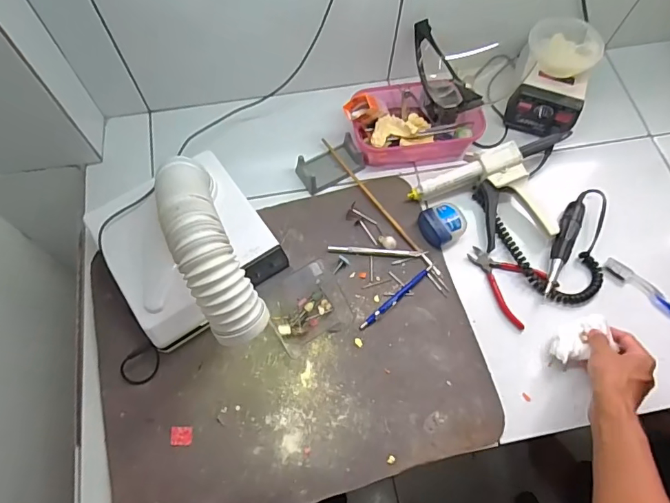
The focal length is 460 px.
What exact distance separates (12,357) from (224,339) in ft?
1.705

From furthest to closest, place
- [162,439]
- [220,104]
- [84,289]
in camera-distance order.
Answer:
[220,104] → [84,289] → [162,439]

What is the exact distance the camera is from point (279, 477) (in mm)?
548

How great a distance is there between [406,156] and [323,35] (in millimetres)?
244

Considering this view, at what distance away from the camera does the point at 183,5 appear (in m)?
0.664

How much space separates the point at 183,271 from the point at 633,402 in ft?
1.596

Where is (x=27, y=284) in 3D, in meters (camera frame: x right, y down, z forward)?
(-0.528, 0.056, 0.789)

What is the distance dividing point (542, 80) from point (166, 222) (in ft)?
1.901

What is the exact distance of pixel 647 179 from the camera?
0.758 metres

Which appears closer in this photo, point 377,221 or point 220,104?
point 377,221

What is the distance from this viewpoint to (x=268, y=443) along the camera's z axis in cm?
56.3

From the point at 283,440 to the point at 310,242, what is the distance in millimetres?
266

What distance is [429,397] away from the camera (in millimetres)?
586

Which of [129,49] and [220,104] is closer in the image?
[129,49]

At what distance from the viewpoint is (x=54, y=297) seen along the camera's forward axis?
83.9 cm

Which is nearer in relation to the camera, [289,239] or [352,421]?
[352,421]

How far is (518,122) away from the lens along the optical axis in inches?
28.78

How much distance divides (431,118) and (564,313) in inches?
13.50

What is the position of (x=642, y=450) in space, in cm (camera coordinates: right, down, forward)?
(29.2, 18.8, 43.5)

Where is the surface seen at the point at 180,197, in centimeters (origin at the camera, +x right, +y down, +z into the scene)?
(-16.3, -5.7, 48.3)

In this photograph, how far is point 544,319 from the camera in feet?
2.051

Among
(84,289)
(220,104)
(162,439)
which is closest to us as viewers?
(162,439)

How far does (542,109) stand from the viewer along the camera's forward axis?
27.24 inches
